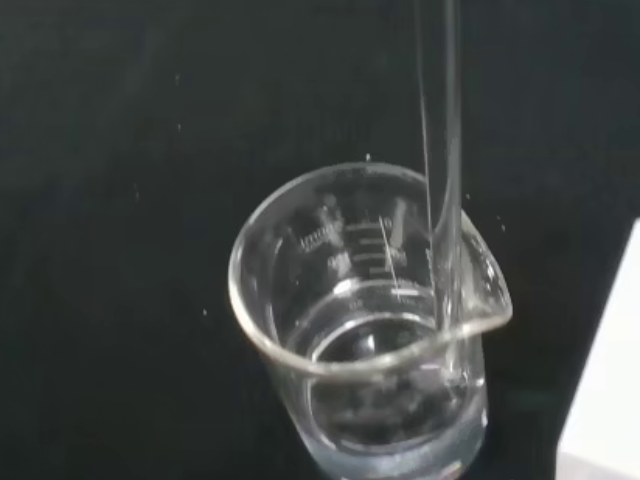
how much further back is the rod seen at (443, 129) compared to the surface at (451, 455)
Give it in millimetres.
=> The distance from the camera to the rod seen at (443, 129) minus the distance to the surface at (451, 455) comes out to 100 millimetres.
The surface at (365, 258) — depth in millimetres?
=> The camera depth at the surface at (365, 258) is 304 millimetres.
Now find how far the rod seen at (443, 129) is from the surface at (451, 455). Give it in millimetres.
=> The rod seen at (443, 129) lies at a distance from the surface at (451, 455) of about 152 millimetres.
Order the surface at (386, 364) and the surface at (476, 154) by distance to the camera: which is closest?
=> Between the surface at (386, 364) and the surface at (476, 154), the one closer to the camera is the surface at (386, 364).
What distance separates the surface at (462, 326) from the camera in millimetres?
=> The camera is separated from the surface at (462, 326) by 241 millimetres.
